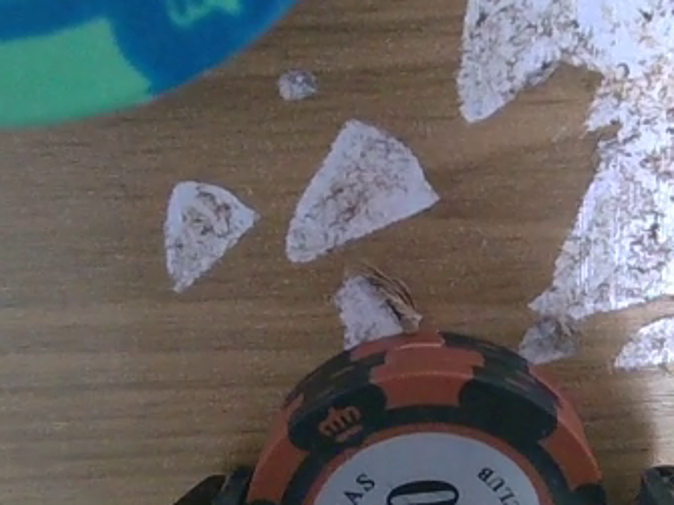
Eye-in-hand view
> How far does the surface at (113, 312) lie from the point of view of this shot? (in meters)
0.091 m
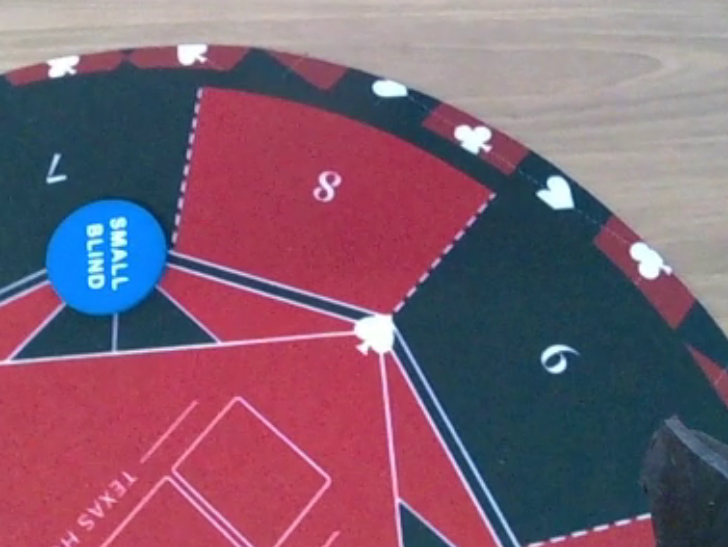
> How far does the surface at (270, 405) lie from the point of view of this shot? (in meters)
0.278 m
